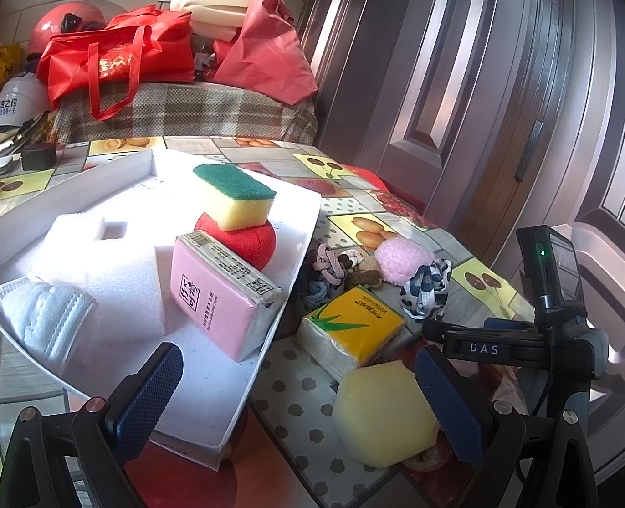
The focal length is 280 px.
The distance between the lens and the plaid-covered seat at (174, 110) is 57.1 centimetres.
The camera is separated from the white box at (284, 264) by 25.7 centimetres.
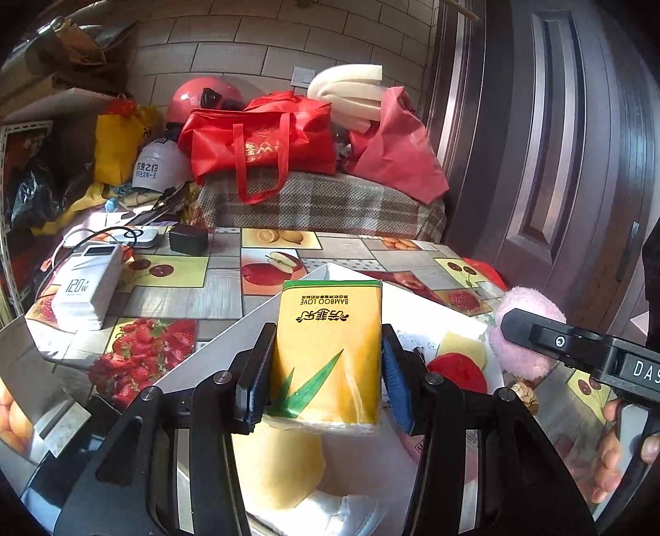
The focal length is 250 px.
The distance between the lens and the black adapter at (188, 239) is 37.6 centimetres.
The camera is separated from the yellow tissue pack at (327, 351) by 9.7 centimetres.
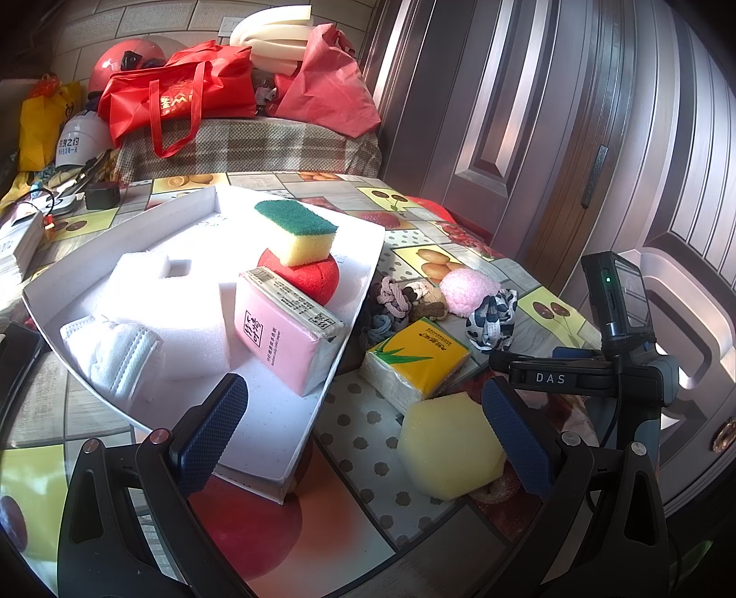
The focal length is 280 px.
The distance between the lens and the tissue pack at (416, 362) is 18.0 centimetres.
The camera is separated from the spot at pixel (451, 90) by 72.6 centimetres.
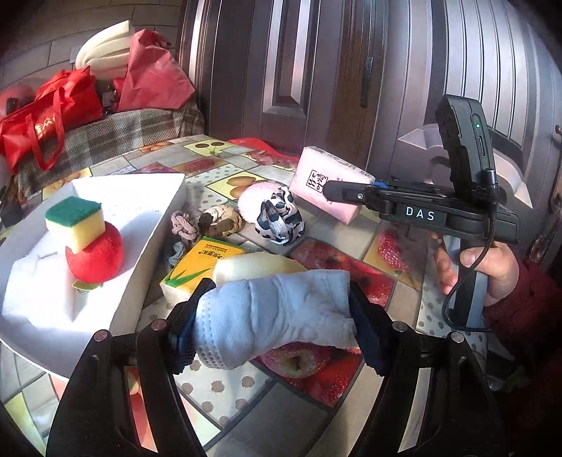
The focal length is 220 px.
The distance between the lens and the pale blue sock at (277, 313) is 9.0 centimetres.
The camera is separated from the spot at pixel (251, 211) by 26.0 centimetres.
